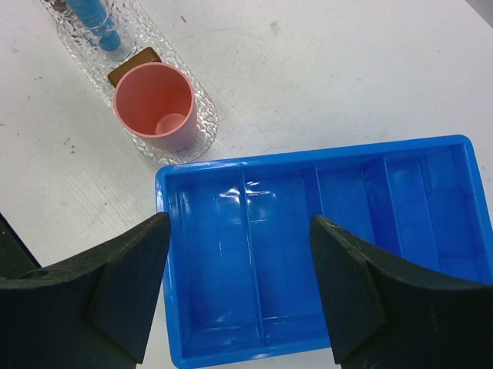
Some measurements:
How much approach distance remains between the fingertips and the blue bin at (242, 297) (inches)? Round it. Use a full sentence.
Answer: The along-axis distance from the fingertips to the blue bin at (242, 297) works out to 2 in.
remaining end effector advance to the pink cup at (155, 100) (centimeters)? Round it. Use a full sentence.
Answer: The along-axis distance from the fingertips to the pink cup at (155, 100) works out to 22 cm.
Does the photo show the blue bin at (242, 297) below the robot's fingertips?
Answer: Yes.
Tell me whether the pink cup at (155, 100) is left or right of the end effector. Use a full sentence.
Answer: Aligning the TCP with the pink cup at (155, 100) requires a shift to the left.
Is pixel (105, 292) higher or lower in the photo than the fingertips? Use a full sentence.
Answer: In the photo, pixel (105, 292) appears lower than the fingertips.
